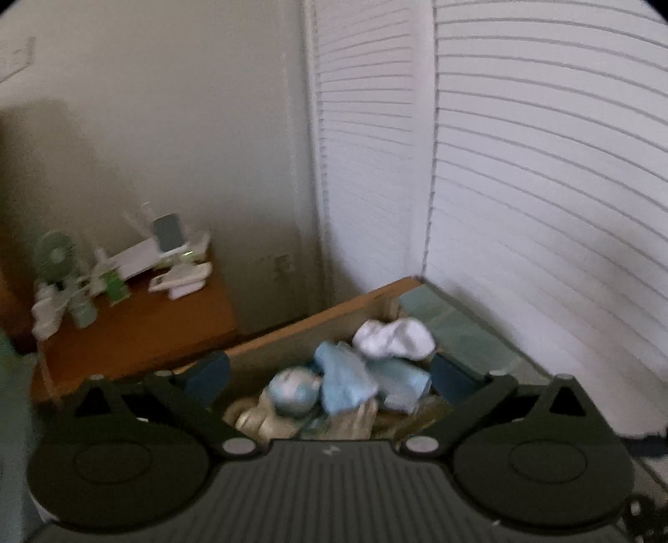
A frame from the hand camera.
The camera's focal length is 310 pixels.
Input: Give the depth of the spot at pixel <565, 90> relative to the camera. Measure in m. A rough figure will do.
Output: 0.19 meters
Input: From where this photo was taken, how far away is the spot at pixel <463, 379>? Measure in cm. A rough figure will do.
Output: 10 centimeters
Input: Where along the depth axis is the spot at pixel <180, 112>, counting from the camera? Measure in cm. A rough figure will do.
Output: 62 centimeters
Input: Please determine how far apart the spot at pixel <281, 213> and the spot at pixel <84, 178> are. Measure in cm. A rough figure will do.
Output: 58 centimeters
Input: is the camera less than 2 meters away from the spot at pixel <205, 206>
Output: yes
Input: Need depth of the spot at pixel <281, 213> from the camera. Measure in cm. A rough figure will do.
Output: 90 centimeters
